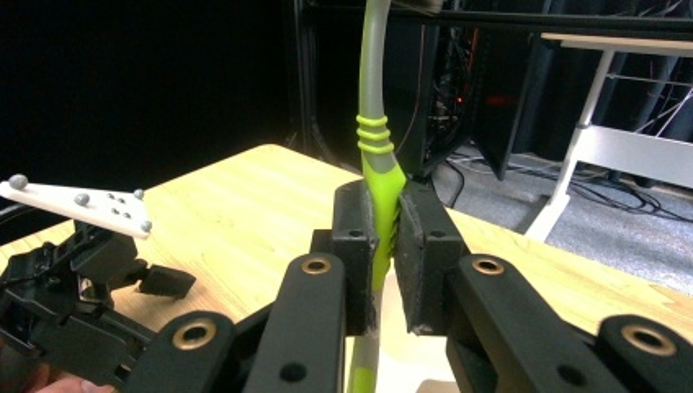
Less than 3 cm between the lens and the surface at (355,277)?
No
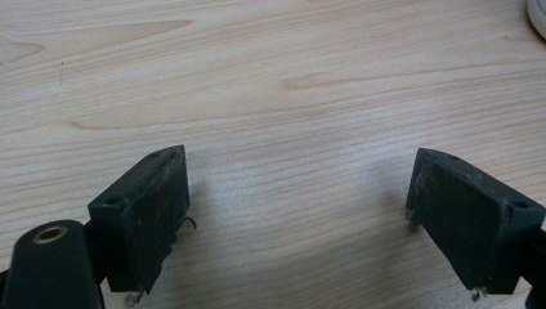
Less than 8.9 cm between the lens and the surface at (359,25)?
No
